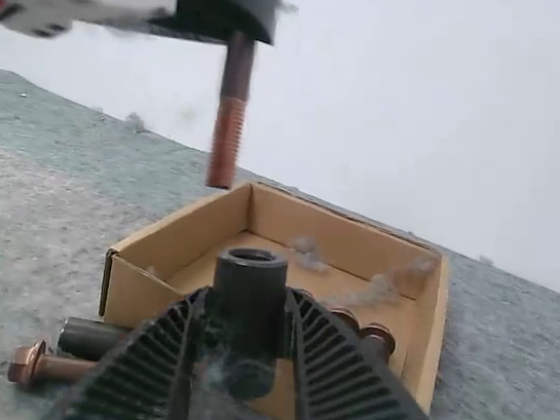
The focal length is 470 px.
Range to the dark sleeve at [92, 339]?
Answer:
0.208 m
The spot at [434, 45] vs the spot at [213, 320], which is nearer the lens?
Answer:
the spot at [213, 320]
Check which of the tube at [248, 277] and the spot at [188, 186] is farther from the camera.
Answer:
the spot at [188, 186]
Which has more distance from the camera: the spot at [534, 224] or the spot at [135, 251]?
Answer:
the spot at [534, 224]
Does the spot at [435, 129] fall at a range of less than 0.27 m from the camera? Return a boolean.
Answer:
false
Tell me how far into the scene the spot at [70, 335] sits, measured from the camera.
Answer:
0.205 m
